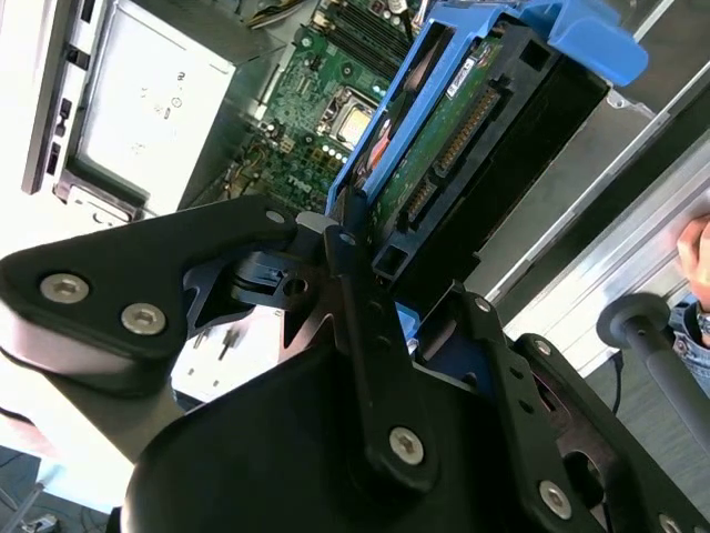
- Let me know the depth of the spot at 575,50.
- About 9.3cm.
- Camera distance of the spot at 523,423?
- About 8.2cm.
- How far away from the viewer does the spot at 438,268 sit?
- About 13.0cm.
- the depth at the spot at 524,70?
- About 10.2cm.
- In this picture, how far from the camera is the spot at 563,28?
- About 9.2cm.
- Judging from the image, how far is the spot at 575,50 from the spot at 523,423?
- About 7.8cm.
